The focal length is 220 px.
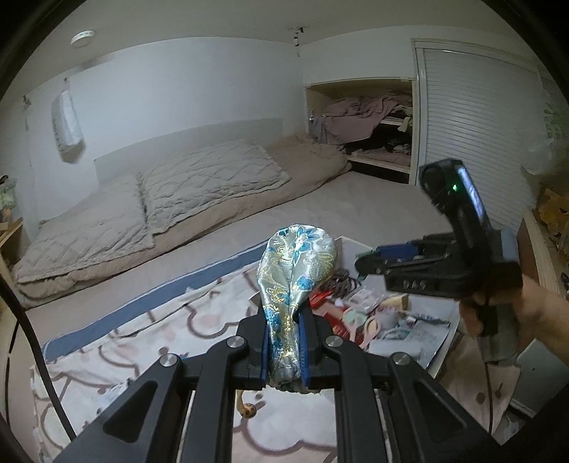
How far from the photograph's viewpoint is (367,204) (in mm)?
897

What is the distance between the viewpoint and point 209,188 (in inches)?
33.02

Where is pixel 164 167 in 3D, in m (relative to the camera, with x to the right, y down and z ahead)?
(-0.531, -0.350, 0.827)

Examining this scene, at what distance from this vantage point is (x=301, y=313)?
0.320 ft

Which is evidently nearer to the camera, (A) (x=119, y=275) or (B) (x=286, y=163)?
(A) (x=119, y=275)

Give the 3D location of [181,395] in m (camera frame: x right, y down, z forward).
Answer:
(-0.038, 0.055, 0.061)

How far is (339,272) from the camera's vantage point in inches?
18.73

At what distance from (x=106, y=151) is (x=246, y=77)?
2.835 feet

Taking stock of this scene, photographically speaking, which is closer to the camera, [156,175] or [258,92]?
[156,175]

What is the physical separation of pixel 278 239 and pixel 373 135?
4.540ft

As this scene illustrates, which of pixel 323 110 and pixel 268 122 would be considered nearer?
pixel 268 122

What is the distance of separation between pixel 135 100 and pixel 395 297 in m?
1.27

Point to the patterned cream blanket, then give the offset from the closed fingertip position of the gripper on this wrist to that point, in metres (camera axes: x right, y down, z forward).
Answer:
(142,338), offset (-0.311, 0.168, 0.251)

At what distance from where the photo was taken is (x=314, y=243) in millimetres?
127

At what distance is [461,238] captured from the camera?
0.394ft

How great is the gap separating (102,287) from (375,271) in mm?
817

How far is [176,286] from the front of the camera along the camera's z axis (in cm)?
54.8

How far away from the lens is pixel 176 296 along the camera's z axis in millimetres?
505
